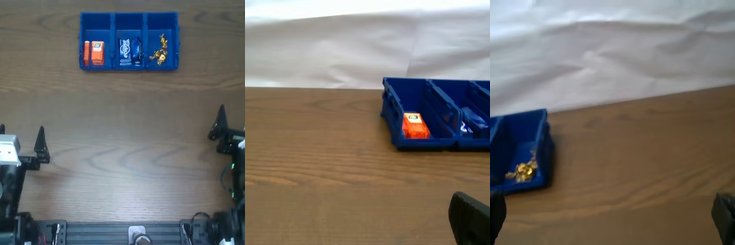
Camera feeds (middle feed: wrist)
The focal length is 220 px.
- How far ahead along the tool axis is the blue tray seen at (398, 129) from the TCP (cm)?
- 27.5 cm.
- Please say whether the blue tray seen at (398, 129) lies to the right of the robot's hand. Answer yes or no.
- Yes.
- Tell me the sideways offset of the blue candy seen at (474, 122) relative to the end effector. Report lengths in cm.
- 23.5 cm to the right.
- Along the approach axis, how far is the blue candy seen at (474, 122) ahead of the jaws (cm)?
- 31.4 cm.
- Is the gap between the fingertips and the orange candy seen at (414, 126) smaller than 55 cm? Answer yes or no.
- Yes.
